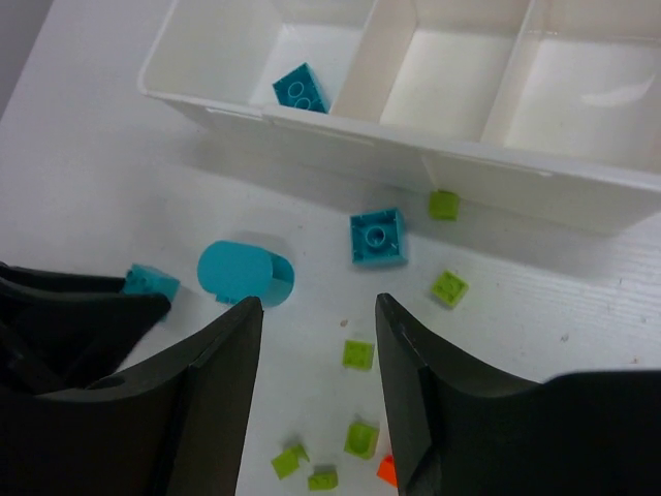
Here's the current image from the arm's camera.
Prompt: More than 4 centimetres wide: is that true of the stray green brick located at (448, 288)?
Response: no

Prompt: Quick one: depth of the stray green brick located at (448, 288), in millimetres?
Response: 239 millimetres

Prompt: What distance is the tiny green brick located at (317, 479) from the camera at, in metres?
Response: 0.25 metres

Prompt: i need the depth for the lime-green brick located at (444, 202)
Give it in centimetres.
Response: 25 centimetres

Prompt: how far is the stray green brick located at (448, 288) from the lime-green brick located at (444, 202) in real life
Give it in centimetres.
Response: 5 centimetres

